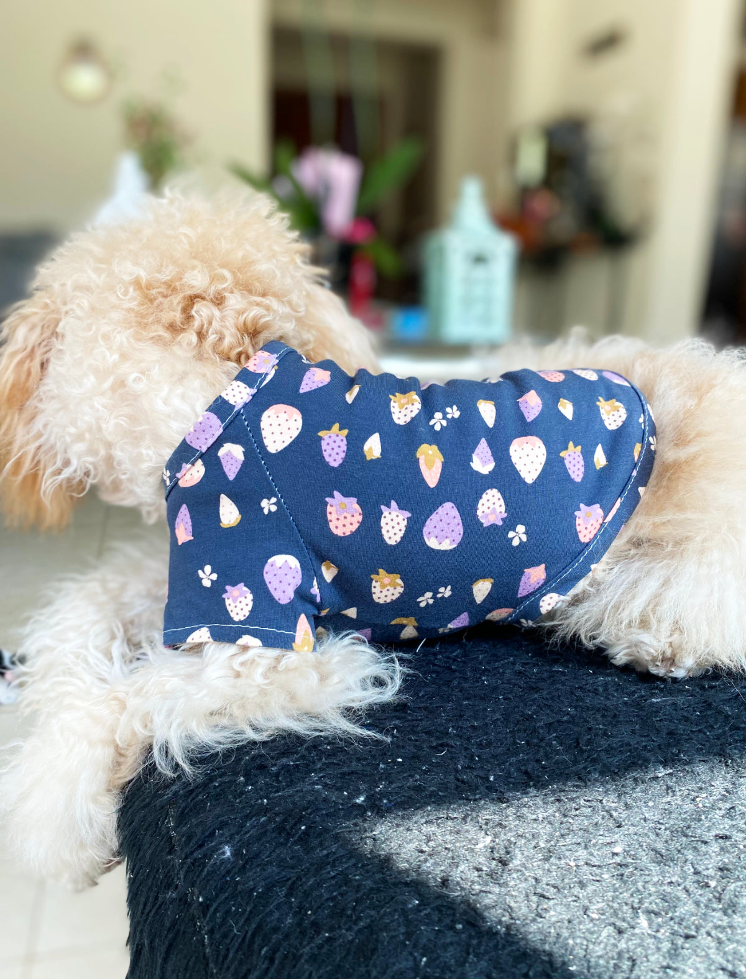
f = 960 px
The estimated width of the green leaf located at <390, 172> is 0.2 feet.
The green leaf located at <390, 172> appears at a camera distance of 5.2 feet.
